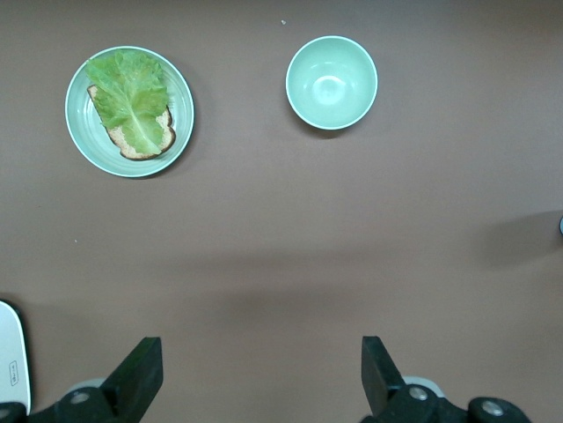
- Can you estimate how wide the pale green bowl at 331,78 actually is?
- About 13.4 centimeters.
